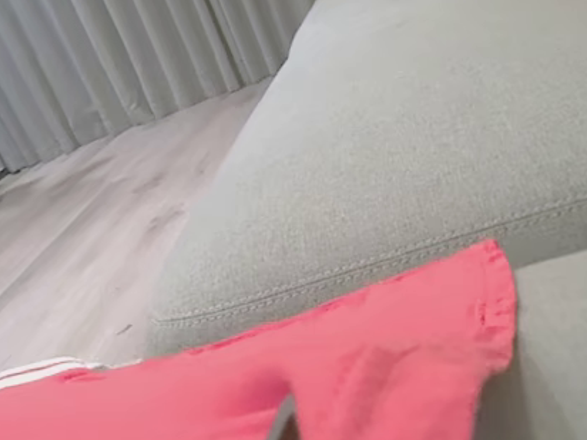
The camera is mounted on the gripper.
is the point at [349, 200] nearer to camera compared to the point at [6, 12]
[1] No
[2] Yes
[2] Yes

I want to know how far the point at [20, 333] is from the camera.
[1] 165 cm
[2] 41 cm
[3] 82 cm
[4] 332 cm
[1] 165 cm

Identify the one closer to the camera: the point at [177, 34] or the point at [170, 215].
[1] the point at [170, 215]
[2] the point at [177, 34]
[1] the point at [170, 215]

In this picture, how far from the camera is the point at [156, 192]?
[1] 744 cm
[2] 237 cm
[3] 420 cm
[2] 237 cm

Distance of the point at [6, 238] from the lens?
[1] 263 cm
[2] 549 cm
[1] 263 cm

